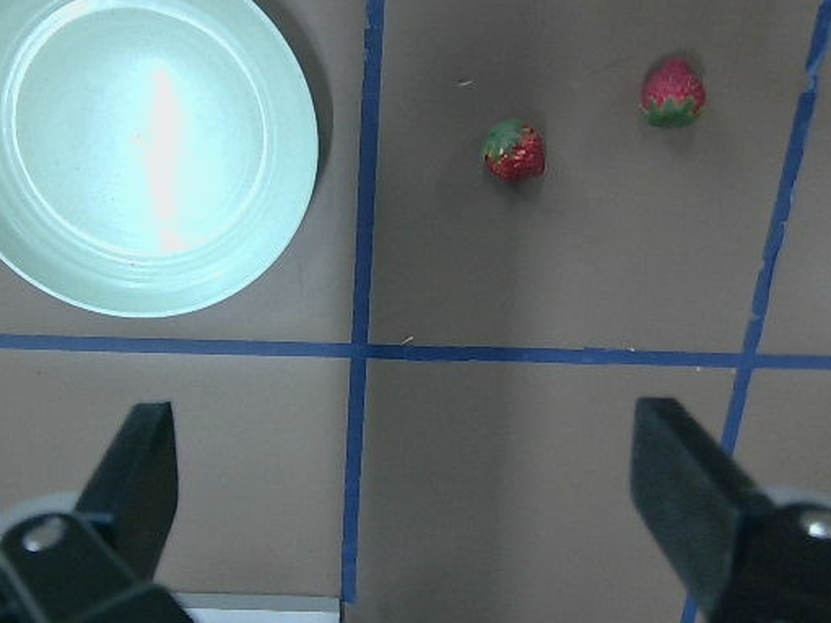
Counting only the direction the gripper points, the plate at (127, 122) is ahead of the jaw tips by 26.8 cm.
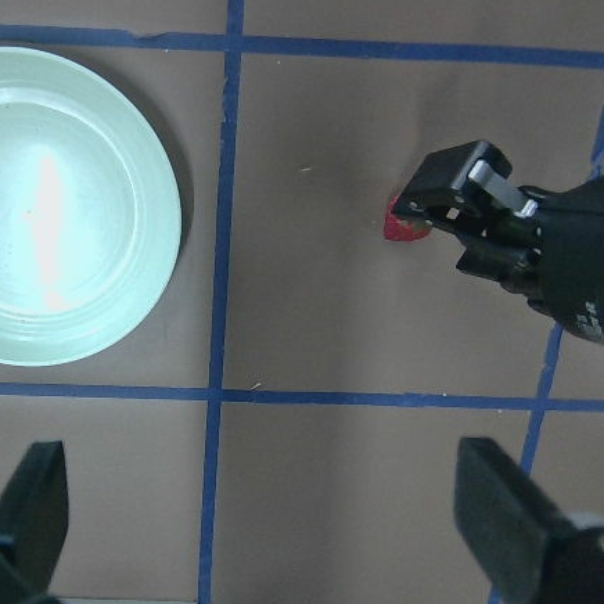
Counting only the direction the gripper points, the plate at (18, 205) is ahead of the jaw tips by 27.0 cm.
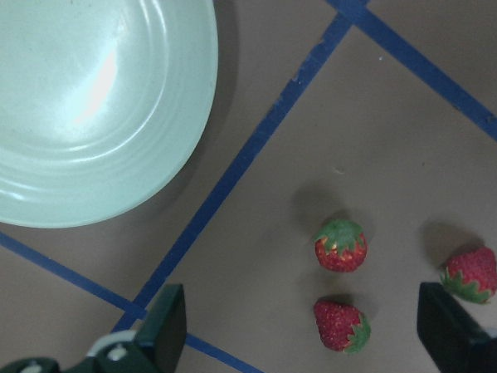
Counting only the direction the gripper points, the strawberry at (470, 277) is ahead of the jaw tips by 7.5 cm.
